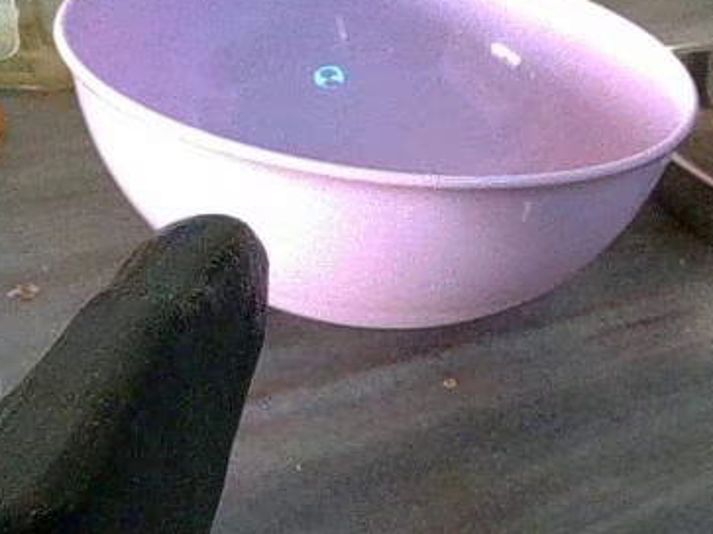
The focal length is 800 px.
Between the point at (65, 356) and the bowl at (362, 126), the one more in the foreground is the point at (65, 356).
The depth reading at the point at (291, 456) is 0.163m.
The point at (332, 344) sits 0.190m from the camera.
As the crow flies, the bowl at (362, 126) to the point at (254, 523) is 0.129m.
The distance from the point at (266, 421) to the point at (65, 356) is 0.101m.
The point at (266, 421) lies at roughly 0.170m from the camera.
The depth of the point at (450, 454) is 0.166m.
